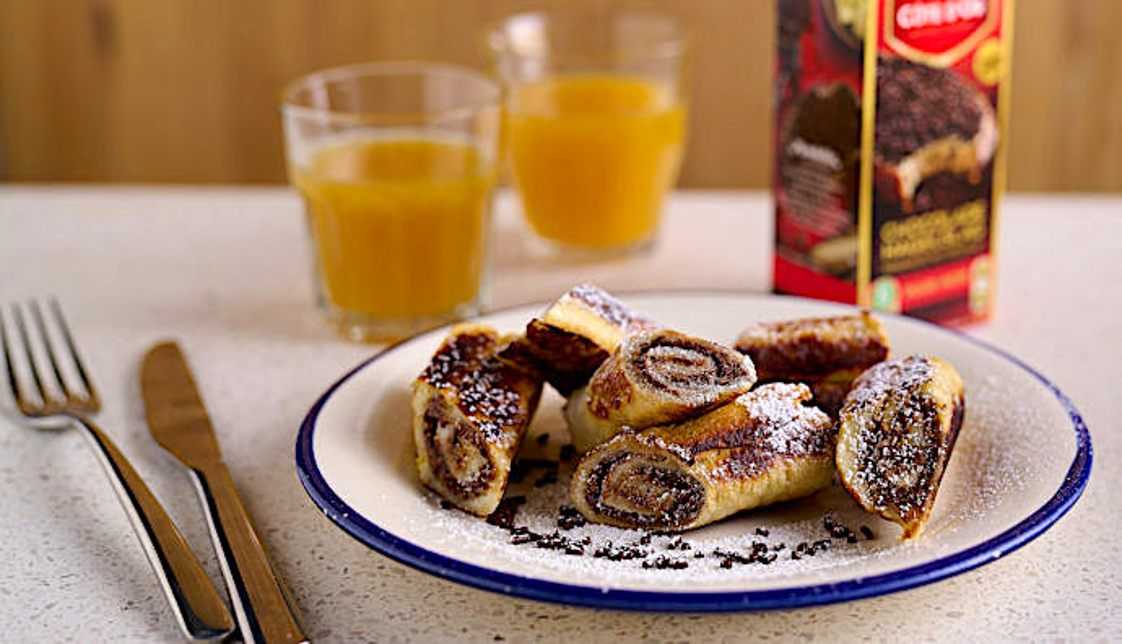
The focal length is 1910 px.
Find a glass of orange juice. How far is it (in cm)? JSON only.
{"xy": [395, 189], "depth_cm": 71.2}
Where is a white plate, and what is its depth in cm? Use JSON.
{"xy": [459, 547], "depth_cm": 50.9}
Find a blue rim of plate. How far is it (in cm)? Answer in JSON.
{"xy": [693, 597], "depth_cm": 48.3}
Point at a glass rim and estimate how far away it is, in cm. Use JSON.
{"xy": [386, 73], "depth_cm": 75.7}
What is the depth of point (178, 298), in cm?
78.2
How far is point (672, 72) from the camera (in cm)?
80.9
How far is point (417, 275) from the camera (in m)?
0.729
